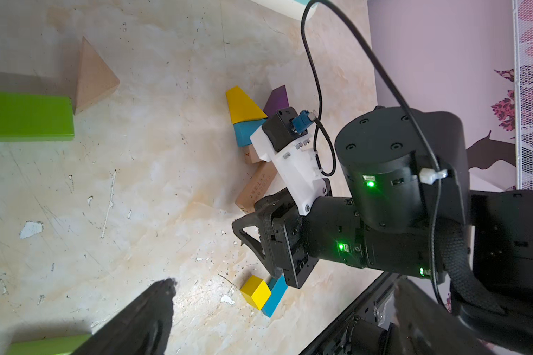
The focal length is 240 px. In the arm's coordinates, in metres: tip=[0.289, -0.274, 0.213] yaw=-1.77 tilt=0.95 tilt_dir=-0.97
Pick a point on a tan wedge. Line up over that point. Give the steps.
Tan wedge: at (94, 75)
Where the gripper would land: (142, 238)
Gap right in the image ≈ -0.054 m
Gap up in the image ≈ 0.131 m
Image right, in the arm's axes = (cos(yaw), sin(yaw)) = (cos(-1.77), sin(-1.77)) = (-0.198, -0.980)
Image up, in the arm's axes = (-sin(yaw), cos(yaw)) = (0.980, -0.198)
Move = gap right × image right + gap up × image up = -0.054 × (-0.198, -0.980) + 0.131 × (0.980, -0.198) = (0.139, 0.027) m
Target = tip + move = (0.289, -0.274) + (0.139, 0.027) = (0.428, -0.247) m
Length of the move = √(0.139² + 0.027²) = 0.142 m
Lined up already (within 0.02 m)? 0.142 ≥ 0.02, so no
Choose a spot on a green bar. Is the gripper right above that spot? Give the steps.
Green bar: at (6, 114)
Where the gripper would land: (142, 238)
Gap right in the image ≈ -0.097 m
Gap up in the image ≈ 0.090 m
Image right, in the arm's axes = (cos(yaw), sin(yaw)) = (cos(-1.77), sin(-1.77)) = (-0.198, -0.980)
Image up, in the arm's axes = (-sin(yaw), cos(yaw)) = (0.980, -0.198)
Move = gap right × image right + gap up × image up = -0.097 × (-0.198, -0.980) + 0.090 × (0.980, -0.198) = (0.107, 0.077) m
Target = tip + move = (0.289, -0.274) + (0.107, 0.077) = (0.396, -0.197) m
Length of the move = √(0.107² + 0.077²) = 0.132 m
Lined up (within 0.02 m)? 0.132 ≥ 0.02, so no
